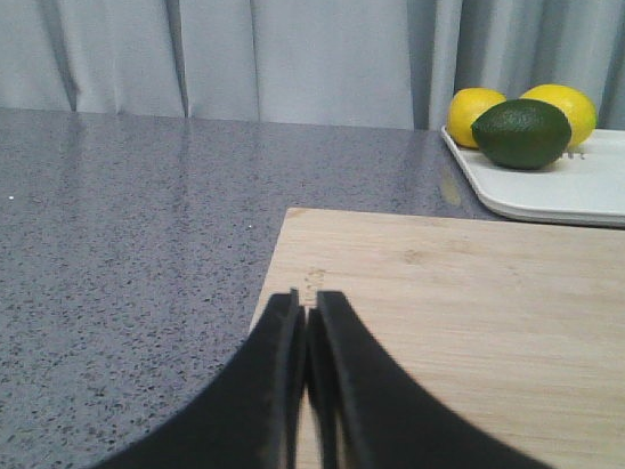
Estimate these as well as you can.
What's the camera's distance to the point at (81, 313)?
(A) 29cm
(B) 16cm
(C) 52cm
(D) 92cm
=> A
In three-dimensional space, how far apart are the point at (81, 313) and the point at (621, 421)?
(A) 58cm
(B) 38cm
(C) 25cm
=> C
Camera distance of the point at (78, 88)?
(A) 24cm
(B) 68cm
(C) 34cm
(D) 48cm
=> B
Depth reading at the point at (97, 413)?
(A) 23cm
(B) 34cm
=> A
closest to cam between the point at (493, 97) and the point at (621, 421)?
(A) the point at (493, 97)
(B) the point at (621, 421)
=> B
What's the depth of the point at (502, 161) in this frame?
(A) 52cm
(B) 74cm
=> A
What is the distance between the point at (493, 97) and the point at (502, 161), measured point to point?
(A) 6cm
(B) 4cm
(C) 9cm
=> C
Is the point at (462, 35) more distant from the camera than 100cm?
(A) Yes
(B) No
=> B
